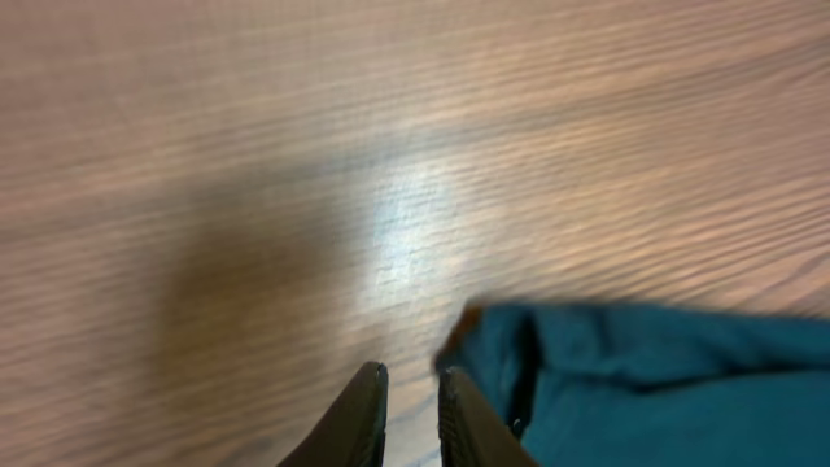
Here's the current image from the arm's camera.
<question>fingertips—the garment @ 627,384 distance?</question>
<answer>11.4 centimeters</answer>
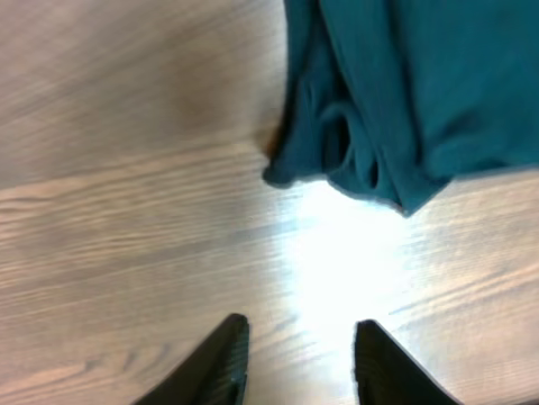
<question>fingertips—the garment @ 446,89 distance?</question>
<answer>18.4 centimeters</answer>
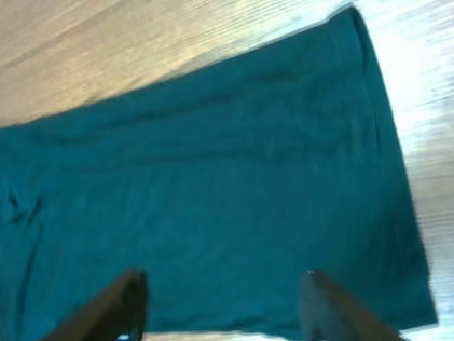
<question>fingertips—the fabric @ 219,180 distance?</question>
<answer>29.0 centimeters</answer>
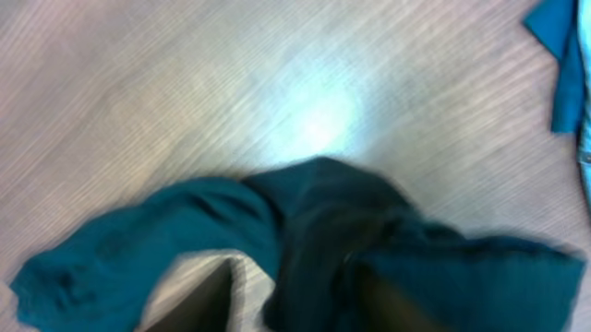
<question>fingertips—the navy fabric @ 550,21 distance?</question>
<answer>29.8 centimeters</answer>
